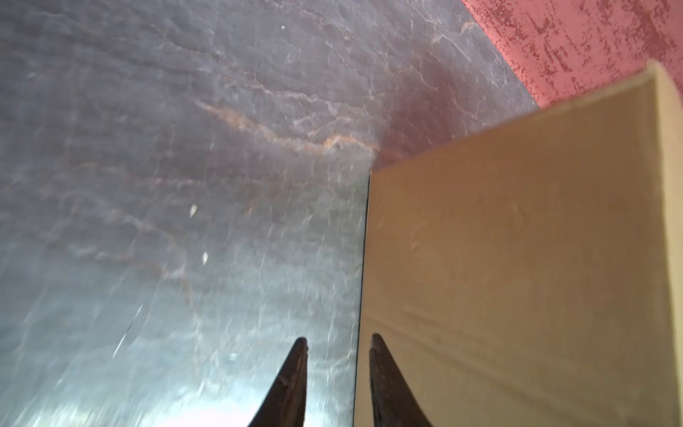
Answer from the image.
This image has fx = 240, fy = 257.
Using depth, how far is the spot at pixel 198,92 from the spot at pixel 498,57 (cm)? 41.1
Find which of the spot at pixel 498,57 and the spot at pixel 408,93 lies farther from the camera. spot at pixel 498,57
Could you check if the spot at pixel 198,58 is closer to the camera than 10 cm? No.
